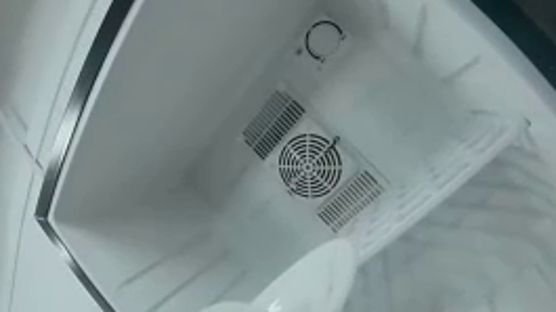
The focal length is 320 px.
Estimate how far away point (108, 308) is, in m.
0.29
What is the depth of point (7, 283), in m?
1.99
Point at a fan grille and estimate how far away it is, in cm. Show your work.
Position in the image: (311, 160)
Opposite edges: (311, 132), (311, 197)
Span in the image = 197 - 132 = 65 px
True span ~ 8.2 cm
Depth = focal length * true span / span in the image = 320 * 8.2 / 65 = 40.4 cm
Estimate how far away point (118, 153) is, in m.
0.31
